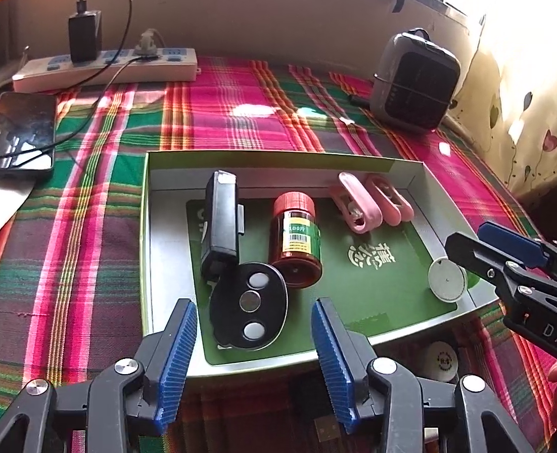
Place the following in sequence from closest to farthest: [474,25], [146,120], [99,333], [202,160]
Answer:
[99,333] → [202,160] → [146,120] → [474,25]

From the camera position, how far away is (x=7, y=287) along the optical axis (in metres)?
0.133

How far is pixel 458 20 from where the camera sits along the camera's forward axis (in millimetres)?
474

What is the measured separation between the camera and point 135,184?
21.2 centimetres

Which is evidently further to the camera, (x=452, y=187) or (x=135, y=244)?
(x=452, y=187)

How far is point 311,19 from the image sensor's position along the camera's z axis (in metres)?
0.457

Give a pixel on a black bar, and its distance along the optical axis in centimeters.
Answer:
(221, 221), 17.3 centimeters

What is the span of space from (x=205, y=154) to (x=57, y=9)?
1.558ft

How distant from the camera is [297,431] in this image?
131 mm

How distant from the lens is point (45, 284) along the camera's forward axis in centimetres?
14.4

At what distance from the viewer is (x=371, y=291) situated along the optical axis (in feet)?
0.656

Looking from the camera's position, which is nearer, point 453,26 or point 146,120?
point 146,120

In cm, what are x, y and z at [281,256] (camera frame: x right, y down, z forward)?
(0.2, 1.6, 16.6)

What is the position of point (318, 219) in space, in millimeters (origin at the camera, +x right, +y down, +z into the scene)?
(30, -5, 233)

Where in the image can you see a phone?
(15,140)

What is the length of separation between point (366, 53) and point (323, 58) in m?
0.089

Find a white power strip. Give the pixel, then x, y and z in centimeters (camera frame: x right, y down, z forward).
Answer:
(129, 73), at (-18.1, -19.1, 32.0)

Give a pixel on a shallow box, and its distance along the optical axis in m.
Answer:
(172,166), 0.202 m

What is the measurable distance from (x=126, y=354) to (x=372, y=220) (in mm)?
182

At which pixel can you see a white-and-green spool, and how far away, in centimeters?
(448,279), 20.3 centimeters

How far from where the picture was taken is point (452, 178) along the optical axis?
13.89 inches

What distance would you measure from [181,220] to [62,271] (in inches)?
3.38

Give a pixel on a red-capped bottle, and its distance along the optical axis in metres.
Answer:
(294, 236), 0.173 metres
